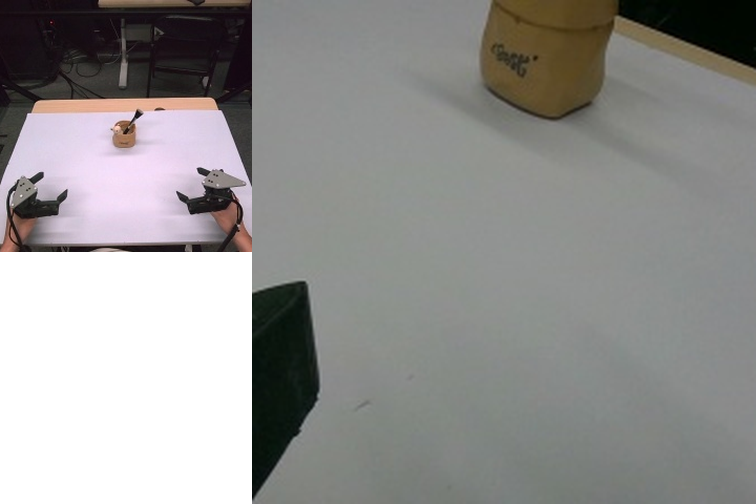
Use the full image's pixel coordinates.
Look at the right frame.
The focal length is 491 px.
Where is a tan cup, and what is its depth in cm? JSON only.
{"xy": [548, 54], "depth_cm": 29.0}
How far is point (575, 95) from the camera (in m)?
0.312
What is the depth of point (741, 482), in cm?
16.0
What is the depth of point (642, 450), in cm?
16.5
